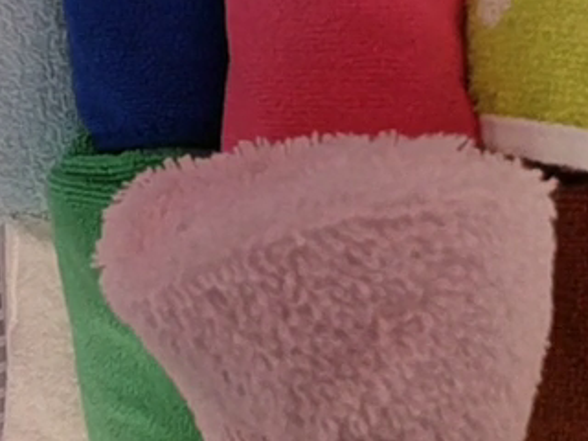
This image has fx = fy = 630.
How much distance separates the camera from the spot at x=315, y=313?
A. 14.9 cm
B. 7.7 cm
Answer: B. 7.7 cm
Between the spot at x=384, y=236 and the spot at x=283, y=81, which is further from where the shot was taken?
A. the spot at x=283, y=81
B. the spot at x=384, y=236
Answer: A. the spot at x=283, y=81
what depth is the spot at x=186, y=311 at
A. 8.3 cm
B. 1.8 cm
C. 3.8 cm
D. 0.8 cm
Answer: A. 8.3 cm
